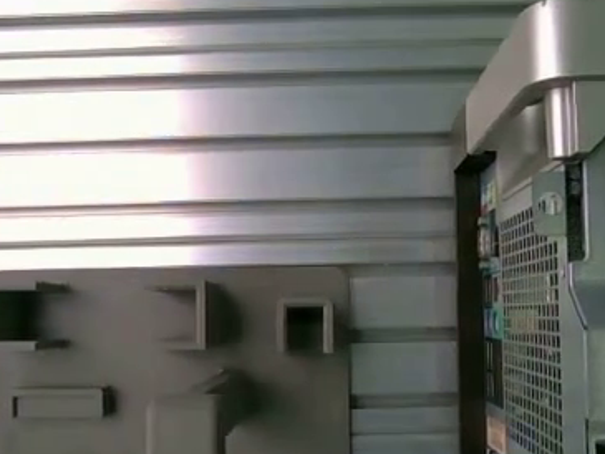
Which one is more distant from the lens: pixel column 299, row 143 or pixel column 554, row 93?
pixel column 299, row 143

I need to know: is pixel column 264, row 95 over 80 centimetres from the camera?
nope

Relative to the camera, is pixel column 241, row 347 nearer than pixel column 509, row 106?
nope

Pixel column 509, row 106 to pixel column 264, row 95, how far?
18.3 centimetres

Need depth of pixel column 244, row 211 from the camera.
40.9 centimetres

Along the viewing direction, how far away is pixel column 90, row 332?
39.6 centimetres

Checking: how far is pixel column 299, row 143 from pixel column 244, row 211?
5.4 centimetres

